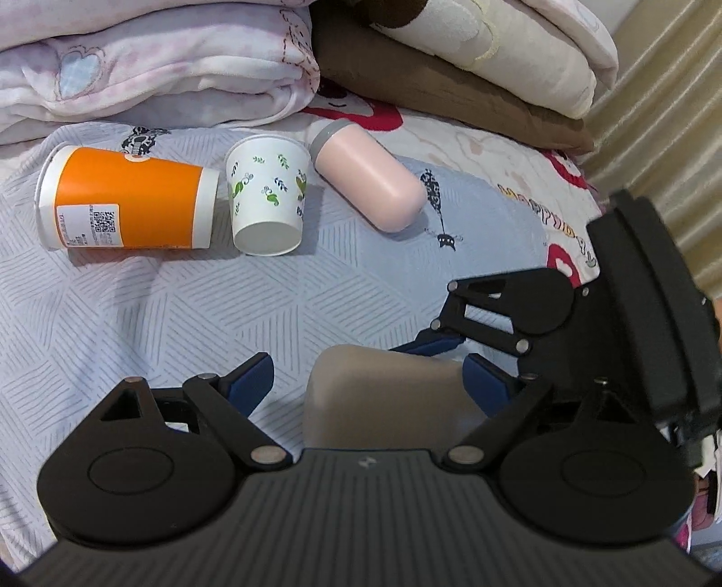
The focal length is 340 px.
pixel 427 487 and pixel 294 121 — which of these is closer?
pixel 427 487

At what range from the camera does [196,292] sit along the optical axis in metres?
0.226

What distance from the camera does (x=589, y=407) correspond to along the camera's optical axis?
2.75 inches

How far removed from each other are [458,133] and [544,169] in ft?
0.741

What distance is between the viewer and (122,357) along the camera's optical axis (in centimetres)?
17.7

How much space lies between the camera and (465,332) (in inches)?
7.59

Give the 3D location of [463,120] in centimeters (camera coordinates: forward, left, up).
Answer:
(54.3, -17.8, 28.4)

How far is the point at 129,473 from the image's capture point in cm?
4.4

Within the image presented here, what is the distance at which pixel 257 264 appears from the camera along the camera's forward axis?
0.847ft

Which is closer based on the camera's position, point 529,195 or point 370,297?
point 370,297

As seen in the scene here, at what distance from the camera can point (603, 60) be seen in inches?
17.37

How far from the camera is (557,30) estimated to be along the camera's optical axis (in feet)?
1.337

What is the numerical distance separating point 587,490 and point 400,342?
0.232 meters

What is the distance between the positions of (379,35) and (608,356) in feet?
1.598

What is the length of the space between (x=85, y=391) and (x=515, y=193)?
1.971 ft

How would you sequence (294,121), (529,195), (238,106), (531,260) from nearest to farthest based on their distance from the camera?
(238,106) → (294,121) → (531,260) → (529,195)

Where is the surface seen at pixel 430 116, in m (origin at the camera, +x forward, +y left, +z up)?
(0.529, -0.114, 0.280)

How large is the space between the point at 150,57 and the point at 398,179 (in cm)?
27.9

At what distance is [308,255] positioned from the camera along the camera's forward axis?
0.915 ft

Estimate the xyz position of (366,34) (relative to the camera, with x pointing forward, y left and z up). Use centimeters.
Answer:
(39.5, -0.2, 35.1)

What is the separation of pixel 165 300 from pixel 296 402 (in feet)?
0.391

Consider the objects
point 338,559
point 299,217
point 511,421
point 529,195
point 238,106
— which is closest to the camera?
point 338,559

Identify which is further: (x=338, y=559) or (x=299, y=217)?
(x=299, y=217)
